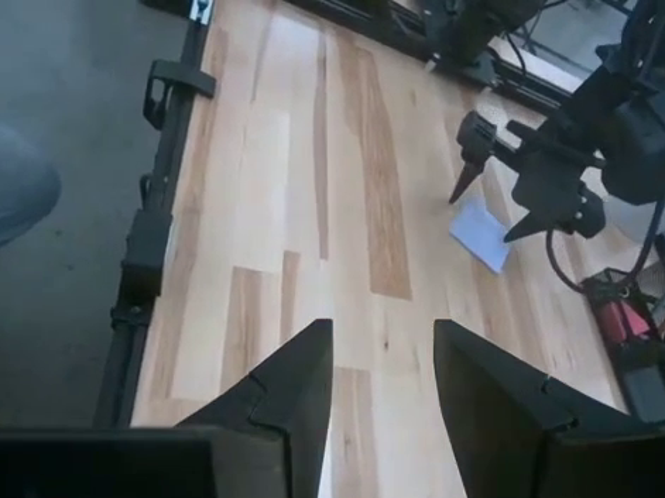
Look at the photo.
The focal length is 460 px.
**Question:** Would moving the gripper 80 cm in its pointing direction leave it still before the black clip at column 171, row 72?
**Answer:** no

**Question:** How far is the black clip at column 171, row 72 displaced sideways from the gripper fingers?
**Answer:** left 17.5 cm

